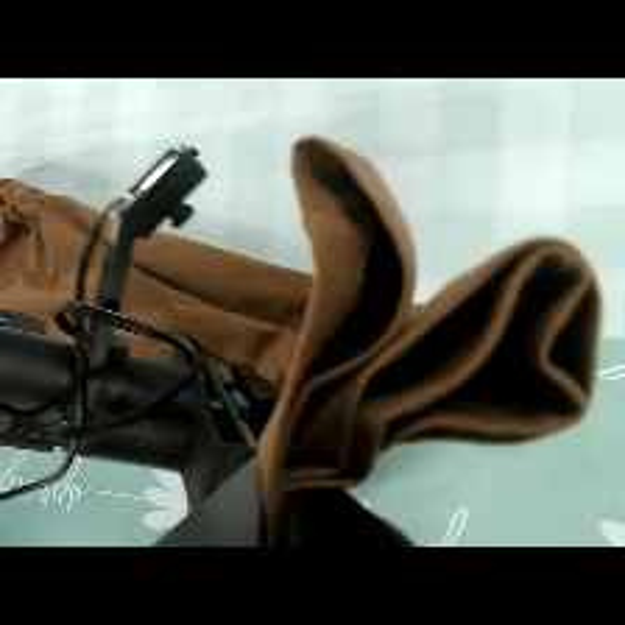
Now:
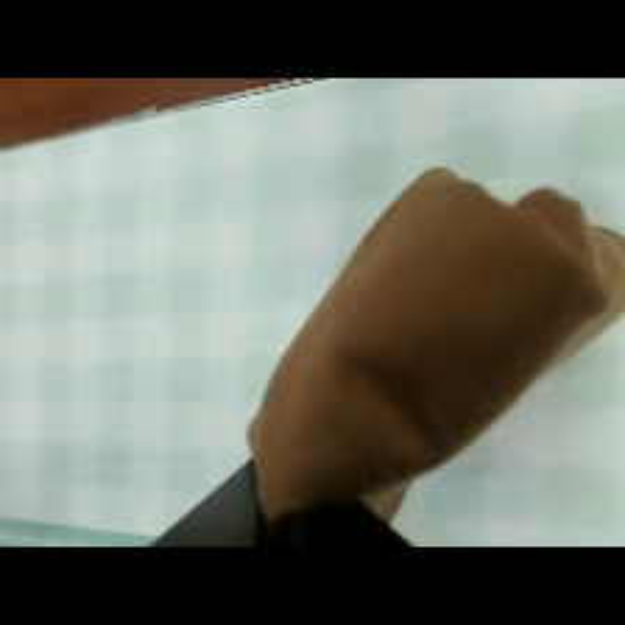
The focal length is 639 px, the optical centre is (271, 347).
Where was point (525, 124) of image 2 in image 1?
out of view
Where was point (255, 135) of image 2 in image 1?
out of view
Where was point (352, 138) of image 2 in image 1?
out of view
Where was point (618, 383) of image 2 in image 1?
out of view
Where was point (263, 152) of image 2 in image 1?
out of view
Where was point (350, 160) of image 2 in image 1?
out of view
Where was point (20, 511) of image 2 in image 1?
out of view
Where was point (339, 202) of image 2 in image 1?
out of view
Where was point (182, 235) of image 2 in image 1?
out of view
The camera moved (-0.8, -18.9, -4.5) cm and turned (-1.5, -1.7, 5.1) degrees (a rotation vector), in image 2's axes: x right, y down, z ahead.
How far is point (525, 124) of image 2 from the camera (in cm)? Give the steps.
In image 1: out of view, so can't triangulate
Depth by eye ≈ 42.8 cm
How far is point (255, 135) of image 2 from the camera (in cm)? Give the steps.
In image 1: out of view, so can't triangulate
Depth by eye ≈ 52.2 cm
